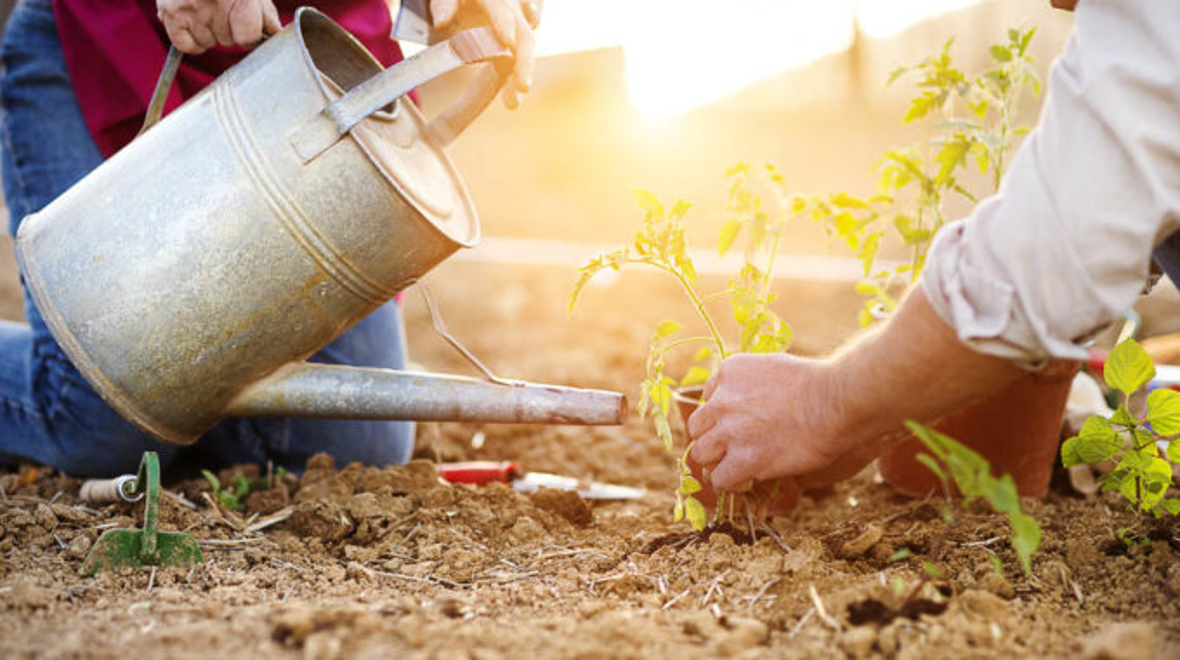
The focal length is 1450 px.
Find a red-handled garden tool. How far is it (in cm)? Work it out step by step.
Pixel: (531, 480)
Edge pixels: (438, 466), (642, 495)
Apparent size = √((642 − 438)² + (495 − 466)²) = 206 px
Physical size ≈ 18.4 cm
Depth = focal length × physical size / apparent size = 1450 × 18.4 / 206 = 129.5 cm
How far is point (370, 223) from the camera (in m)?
1.019
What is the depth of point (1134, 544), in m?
0.993
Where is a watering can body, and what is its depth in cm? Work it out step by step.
Pixel: (242, 235)
Edge pixels: (70, 355), (476, 58)
Apparent size = √((476 − 70)² + (355 − 58)²) = 503 px
Physical size ≈ 35.8 cm
Depth = focal length × physical size / apparent size = 1450 × 35.8 / 503 = 103.2 cm
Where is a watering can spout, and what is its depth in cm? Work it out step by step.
Pixel: (420, 398)
Edge pixels: (247, 391), (625, 405)
Apparent size = √((625 − 247)² + (405 − 391)²) = 378 px
Physical size ≈ 28.1 cm
Depth = focal length × physical size / apparent size = 1450 × 28.1 / 378 = 107.8 cm
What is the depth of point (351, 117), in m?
1.000
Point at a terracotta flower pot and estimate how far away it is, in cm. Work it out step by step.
Pixel: (996, 435)
Edge pixels: (885, 481), (1064, 405)
Apparent size = √((1064 − 885)² + (481 − 405)²) = 194 px
Physical size ≈ 15.0 cm
Depth = focal length × physical size / apparent size = 1450 × 15.0 / 194 = 112.1 cm
